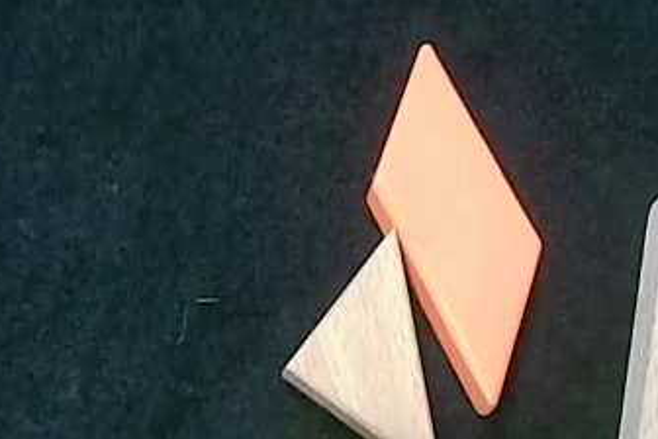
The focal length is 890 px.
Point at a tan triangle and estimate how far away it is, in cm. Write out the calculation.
Location: (357, 365)
Edges: (290, 382), (419, 358)
Size in pixels = √((419 − 290)² + (382 − 358)²) = 131 px
Actual size ≈ 2.4 cm
Depth = focal length × actual size ÷ size in pixels = 890 × 2.4 ÷ 131 = 16.3 cm
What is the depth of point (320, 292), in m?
0.171
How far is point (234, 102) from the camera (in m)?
0.180
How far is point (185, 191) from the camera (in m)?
0.174
